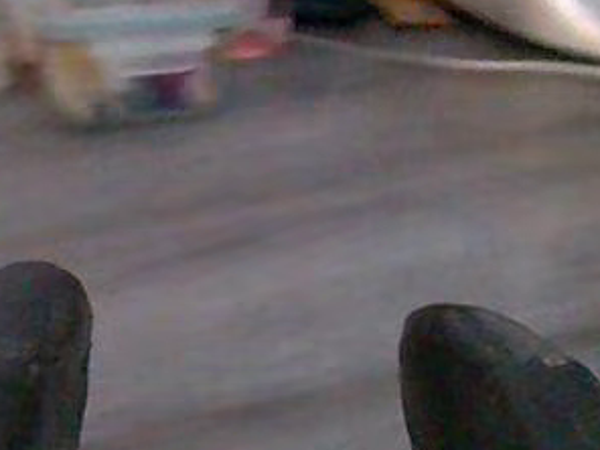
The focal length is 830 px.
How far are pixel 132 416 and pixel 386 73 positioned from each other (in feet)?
1.01

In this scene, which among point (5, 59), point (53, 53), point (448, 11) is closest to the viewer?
point (53, 53)

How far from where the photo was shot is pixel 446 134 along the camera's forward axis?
1.339ft

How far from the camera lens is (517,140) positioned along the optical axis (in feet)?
1.33

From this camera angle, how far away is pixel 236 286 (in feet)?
0.92

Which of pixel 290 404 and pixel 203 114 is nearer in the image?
pixel 290 404

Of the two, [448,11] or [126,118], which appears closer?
[126,118]

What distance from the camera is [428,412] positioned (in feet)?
0.32

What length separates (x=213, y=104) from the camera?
42.8cm

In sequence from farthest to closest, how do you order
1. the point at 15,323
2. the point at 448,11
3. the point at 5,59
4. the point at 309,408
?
the point at 448,11
the point at 5,59
the point at 309,408
the point at 15,323

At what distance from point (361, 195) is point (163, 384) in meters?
0.14

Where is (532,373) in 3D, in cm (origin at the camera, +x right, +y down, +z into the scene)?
(2.2, 1.4, 8.1)

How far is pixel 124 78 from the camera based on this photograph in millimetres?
395

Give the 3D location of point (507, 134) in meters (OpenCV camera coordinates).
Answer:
(0.098, -0.043, 0.412)

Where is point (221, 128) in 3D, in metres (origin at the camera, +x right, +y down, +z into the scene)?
(-0.039, -0.047, 0.402)

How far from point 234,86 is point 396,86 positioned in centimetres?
8.9

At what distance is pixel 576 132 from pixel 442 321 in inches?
13.51

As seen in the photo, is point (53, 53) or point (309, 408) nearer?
point (309, 408)

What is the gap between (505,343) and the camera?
0.291 feet

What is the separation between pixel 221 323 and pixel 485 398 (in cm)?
18.4

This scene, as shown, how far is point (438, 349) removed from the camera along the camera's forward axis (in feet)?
0.32

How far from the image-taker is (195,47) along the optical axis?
400 mm

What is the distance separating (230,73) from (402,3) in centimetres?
19.5
